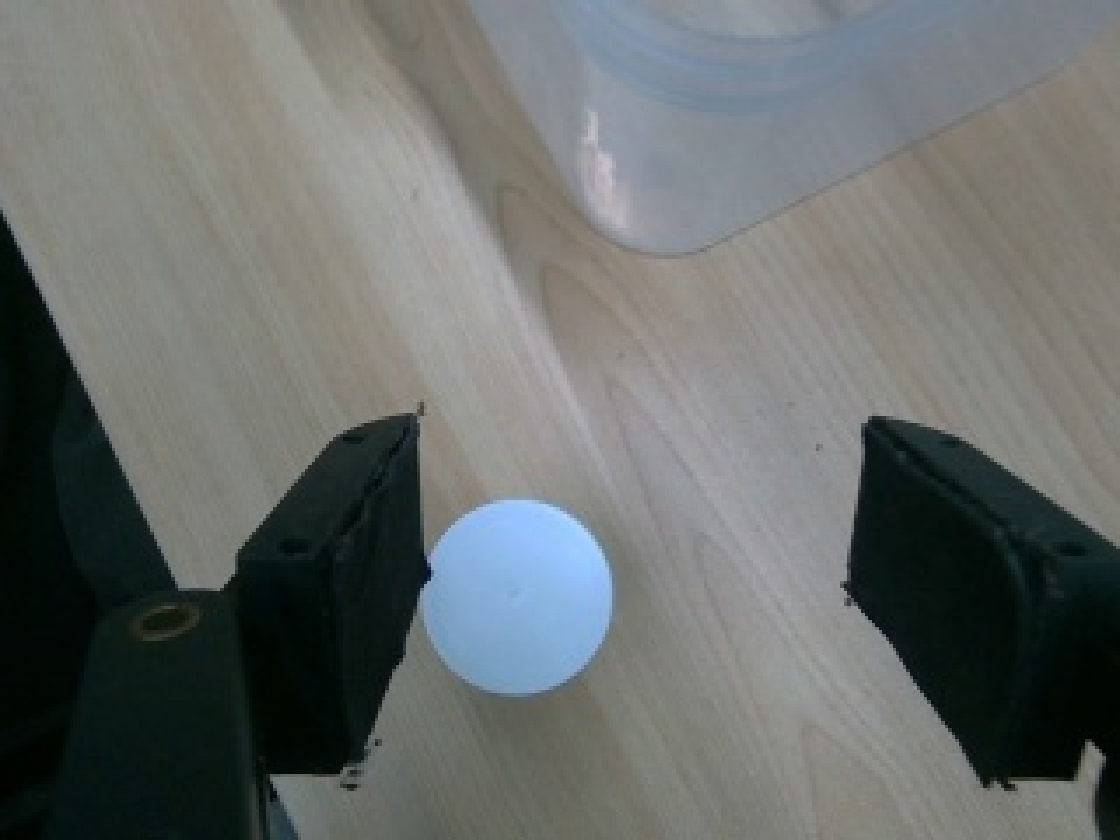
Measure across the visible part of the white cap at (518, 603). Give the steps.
True size ≈ 4.0 cm
Edges: (518, 498), (518, 694)
Size in the image = 694 - 498 = 196 px
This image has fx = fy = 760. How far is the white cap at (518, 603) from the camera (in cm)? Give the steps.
Distance = focal length × true size / size in the image = 760 × 4.0 / 196 = 15.5 cm
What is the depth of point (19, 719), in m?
0.28
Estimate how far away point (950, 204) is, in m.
0.23
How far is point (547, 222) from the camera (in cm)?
22.5
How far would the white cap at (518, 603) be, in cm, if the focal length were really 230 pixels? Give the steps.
Distance = focal length × true size / size in the image = 230 × 4.0 / 196 = 4.7 cm
